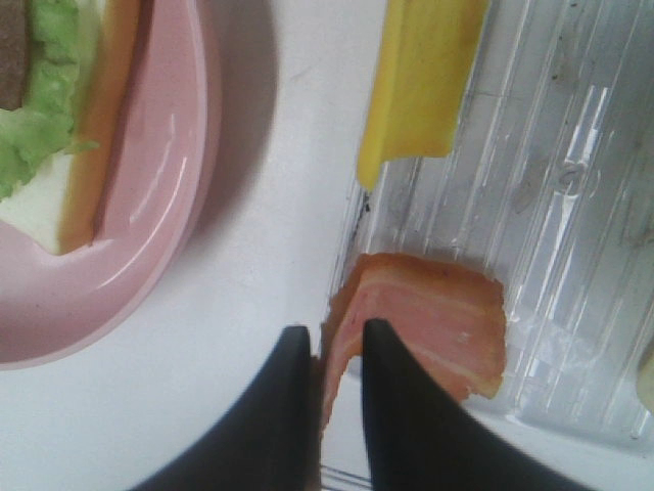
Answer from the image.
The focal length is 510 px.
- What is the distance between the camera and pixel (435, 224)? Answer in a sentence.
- The depth of pixel (435, 224) is 18.1 cm.
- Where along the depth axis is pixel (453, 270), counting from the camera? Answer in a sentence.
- The distance between the lens and pixel (453, 270) is 17.7 cm.
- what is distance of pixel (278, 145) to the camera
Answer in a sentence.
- From the lens, pixel (278, 145) is about 18.4 cm away.
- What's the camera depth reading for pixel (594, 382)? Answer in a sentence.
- The camera sees pixel (594, 382) at a depth of 18.5 cm.
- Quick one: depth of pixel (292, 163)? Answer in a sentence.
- Along the camera's viewing axis, pixel (292, 163) is 18.5 cm out.
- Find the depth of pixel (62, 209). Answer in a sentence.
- From where the picture was taken, pixel (62, 209) is about 17.8 cm away.
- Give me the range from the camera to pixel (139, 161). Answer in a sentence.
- The depth of pixel (139, 161) is 18.8 cm.
